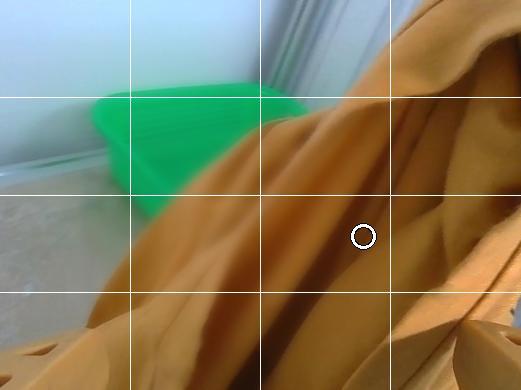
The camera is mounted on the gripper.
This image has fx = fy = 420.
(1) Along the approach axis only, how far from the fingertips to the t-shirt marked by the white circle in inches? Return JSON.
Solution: {"value_in": 0.8}
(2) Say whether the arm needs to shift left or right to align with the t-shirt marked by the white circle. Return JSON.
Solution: {"value": "right"}
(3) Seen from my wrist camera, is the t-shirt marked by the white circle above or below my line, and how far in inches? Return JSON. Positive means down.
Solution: {"down_in": -0.6}
